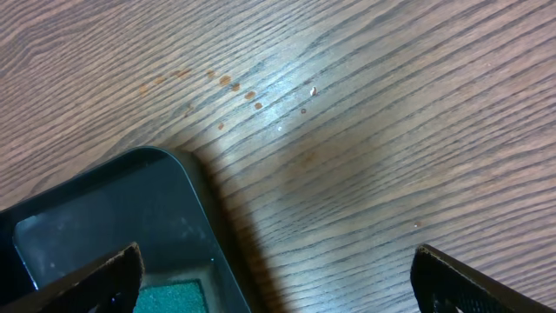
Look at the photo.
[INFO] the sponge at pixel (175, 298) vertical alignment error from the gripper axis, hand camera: 91 millimetres down
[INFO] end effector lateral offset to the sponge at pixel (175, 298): 66 millimetres to the left
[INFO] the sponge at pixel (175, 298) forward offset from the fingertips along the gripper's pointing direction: 56 millimetres
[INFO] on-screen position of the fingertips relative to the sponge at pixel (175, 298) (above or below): above
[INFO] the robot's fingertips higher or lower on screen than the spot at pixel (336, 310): higher
